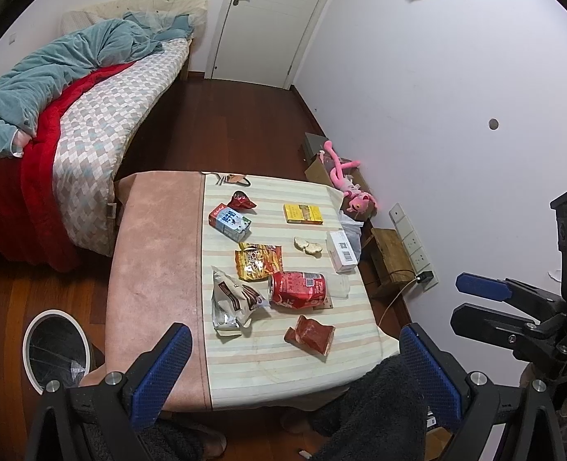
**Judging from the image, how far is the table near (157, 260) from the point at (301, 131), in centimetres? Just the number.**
167.5

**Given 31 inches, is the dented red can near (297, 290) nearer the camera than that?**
Yes

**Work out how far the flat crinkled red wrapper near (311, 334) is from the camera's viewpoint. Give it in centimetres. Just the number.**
41.9

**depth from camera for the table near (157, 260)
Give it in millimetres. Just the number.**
451

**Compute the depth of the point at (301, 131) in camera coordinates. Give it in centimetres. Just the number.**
185.5

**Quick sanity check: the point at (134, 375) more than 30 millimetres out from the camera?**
Yes

